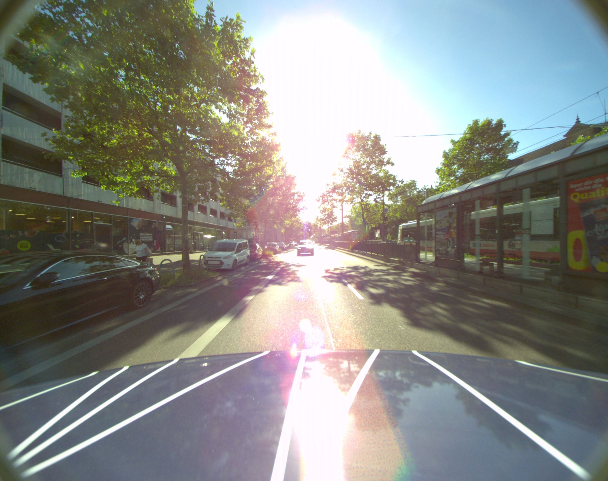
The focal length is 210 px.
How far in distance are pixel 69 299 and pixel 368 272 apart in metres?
10.2

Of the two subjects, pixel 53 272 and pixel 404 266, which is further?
pixel 404 266

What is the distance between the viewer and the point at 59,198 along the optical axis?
1192 cm

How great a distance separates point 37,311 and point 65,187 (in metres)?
16.7

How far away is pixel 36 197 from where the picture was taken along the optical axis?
10919mm

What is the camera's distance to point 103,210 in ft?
47.5

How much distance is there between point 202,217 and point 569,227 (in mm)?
35445

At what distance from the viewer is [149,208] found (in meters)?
21.6

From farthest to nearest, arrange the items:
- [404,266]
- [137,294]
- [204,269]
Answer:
1. [204,269]
2. [404,266]
3. [137,294]

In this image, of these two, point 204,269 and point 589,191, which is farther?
point 204,269

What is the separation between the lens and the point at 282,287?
7.85 m

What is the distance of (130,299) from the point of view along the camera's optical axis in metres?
4.94

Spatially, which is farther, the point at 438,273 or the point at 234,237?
the point at 234,237

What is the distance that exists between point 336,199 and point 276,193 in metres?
6.42

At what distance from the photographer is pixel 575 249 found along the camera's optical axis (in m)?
3.98

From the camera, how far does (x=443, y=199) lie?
8224 mm

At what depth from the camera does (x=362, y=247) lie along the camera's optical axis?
767 inches

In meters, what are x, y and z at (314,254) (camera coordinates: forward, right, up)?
(25.13, 1.12, -1.36)

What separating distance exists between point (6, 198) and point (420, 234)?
62.3 feet

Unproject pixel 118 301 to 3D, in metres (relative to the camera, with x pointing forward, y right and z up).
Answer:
(4.58, -4.01, -1.26)

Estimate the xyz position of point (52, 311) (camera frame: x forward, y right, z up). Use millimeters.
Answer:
(3376, -3995, -1076)

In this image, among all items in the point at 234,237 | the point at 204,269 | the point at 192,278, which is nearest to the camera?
the point at 192,278

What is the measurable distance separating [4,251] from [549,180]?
19.6 m
